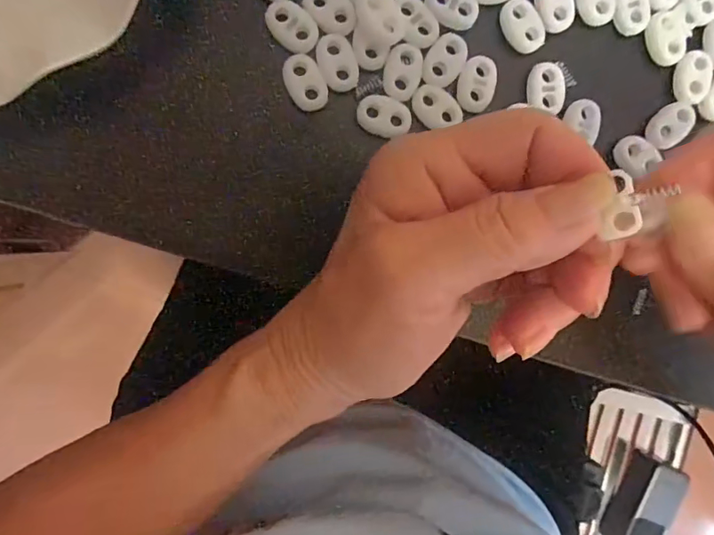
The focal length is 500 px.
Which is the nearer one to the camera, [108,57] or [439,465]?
[108,57]

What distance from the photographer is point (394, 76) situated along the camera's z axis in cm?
20.5

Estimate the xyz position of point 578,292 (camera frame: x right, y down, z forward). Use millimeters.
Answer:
(66, 8, 150)

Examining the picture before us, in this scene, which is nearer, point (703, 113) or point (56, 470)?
point (56, 470)

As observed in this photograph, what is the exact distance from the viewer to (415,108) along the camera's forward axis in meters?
0.207

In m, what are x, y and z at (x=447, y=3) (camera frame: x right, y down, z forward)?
(0.037, -0.109, 0.206)

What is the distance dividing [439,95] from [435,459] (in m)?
0.208

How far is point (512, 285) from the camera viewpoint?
173 mm

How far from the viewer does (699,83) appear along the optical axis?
0.714 feet

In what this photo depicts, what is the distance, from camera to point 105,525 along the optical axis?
183 millimetres

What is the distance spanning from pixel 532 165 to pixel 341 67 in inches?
3.72

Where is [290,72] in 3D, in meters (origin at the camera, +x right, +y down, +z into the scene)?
(-0.026, -0.078, 0.199)

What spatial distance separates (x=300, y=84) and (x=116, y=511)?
177 millimetres

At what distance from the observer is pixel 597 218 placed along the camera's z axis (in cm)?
13.6

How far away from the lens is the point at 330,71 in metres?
0.201

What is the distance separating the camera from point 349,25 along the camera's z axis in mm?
202

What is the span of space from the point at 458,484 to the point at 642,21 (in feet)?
0.833

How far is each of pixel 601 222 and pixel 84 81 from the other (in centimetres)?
17.8

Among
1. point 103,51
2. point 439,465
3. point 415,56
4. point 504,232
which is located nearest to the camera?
point 504,232

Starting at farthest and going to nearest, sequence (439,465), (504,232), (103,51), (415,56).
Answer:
(439,465) → (415,56) → (103,51) → (504,232)

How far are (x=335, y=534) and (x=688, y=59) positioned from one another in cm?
26.0

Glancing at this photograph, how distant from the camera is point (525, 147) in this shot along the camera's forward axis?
144 mm
